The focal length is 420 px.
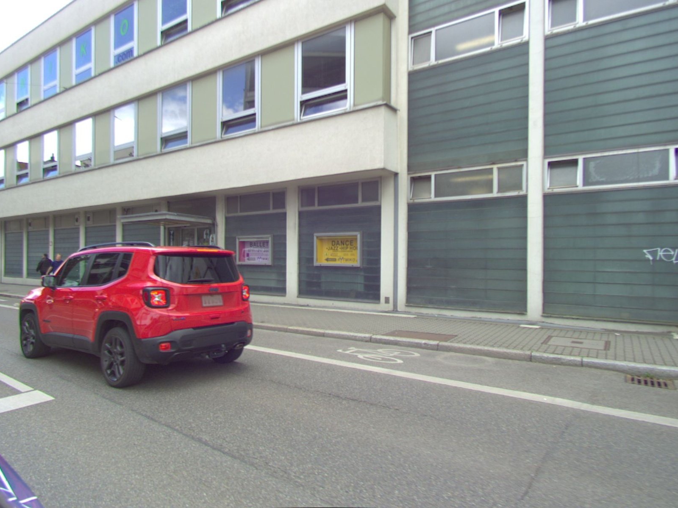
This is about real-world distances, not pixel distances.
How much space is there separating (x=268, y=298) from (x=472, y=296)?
654 centimetres

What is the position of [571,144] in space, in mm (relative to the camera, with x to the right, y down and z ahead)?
(4991, -2300, 9211)

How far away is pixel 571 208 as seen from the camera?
9.16 m

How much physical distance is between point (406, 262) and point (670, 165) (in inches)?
225

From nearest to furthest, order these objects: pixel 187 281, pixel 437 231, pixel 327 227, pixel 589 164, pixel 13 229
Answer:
pixel 187 281 → pixel 589 164 → pixel 437 231 → pixel 327 227 → pixel 13 229

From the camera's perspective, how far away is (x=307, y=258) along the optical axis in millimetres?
13213

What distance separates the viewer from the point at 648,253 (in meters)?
8.47

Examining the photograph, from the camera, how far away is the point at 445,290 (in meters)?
10.7

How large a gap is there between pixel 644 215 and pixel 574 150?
1.83 m

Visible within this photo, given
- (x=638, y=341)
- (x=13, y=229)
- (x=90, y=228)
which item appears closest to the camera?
(x=638, y=341)

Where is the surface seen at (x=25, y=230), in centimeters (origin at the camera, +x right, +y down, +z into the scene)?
(-1843, -136, 2440)

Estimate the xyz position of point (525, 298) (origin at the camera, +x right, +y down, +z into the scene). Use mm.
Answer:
(4213, 981, 9671)

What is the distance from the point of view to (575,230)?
9126 mm

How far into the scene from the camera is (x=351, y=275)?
12.3m

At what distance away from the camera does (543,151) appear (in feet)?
30.8

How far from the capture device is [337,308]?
470 inches

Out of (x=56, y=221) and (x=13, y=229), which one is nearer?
(x=56, y=221)

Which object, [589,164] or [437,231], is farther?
[437,231]

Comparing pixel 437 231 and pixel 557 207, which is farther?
pixel 437 231

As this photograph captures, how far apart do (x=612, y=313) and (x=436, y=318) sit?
353cm

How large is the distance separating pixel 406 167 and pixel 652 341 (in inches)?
251

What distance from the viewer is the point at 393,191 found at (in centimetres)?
1136

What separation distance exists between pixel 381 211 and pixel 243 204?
17.7ft
